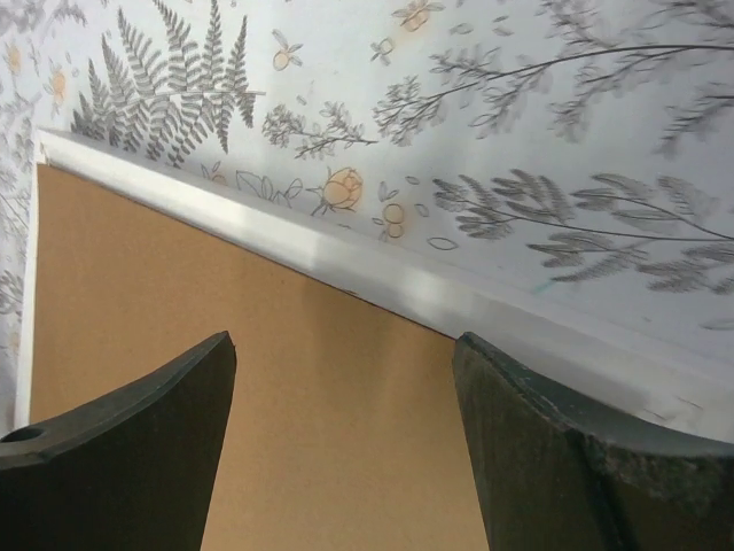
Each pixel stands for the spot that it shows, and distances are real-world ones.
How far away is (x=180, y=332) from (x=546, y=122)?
0.18 meters

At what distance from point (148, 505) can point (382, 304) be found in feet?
0.36

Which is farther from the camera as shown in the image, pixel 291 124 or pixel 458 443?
pixel 291 124

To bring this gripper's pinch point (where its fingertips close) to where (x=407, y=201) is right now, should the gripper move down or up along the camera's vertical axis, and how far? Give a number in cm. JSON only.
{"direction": "up", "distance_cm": 4.9}

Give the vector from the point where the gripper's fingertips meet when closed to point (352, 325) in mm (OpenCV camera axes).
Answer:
(2, -1, 36)

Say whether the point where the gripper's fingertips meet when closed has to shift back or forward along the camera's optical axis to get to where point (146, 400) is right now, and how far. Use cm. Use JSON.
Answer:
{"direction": "back", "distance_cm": 6.0}

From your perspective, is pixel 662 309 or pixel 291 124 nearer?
pixel 662 309

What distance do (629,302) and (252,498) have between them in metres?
0.17

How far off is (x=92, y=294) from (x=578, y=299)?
23.6cm

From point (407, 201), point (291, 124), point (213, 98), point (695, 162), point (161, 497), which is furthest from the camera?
point (213, 98)

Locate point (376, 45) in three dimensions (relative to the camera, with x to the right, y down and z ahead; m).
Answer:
(0.004, -0.090, 0.194)

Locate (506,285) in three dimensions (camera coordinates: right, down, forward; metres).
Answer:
(0.049, 0.004, 0.178)

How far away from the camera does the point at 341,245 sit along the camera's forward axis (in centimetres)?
18.9

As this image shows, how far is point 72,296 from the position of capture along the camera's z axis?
0.27 metres

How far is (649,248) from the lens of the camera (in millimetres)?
155

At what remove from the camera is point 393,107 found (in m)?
0.19

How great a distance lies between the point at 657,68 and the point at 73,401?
32.0cm

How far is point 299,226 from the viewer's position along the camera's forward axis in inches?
7.79

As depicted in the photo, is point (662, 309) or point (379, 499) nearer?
point (662, 309)

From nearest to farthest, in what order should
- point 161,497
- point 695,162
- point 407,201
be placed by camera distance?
point 161,497
point 695,162
point 407,201

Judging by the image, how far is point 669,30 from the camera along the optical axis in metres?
0.15

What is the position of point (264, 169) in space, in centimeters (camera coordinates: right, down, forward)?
(-4.7, -4.9, 22.7)

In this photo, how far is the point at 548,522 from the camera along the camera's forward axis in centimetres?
8.0

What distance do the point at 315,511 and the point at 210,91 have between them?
19.9 cm

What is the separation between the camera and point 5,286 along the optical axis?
361 millimetres

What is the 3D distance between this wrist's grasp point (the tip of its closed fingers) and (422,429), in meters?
0.05

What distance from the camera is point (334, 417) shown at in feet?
0.64
